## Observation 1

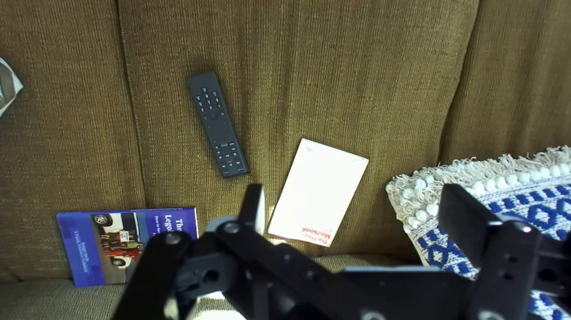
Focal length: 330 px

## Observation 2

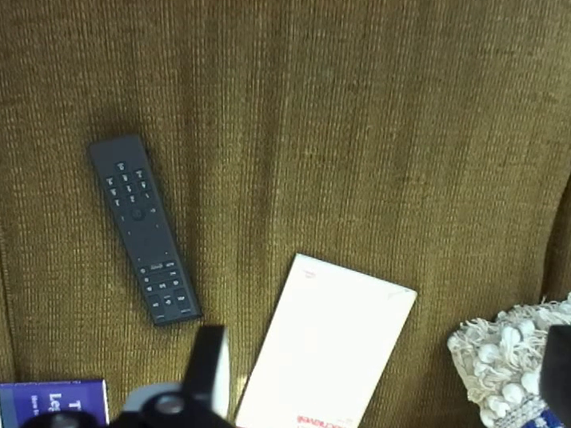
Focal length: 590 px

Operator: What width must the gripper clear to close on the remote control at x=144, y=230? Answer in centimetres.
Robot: ~4.4 cm
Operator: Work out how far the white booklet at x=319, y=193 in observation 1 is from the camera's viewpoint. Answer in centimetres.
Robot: ~58.6 cm
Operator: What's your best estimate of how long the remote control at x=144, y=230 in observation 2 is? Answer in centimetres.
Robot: ~17.4 cm
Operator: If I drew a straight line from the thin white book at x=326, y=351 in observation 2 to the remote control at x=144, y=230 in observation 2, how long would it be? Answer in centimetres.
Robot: ~21.2 cm
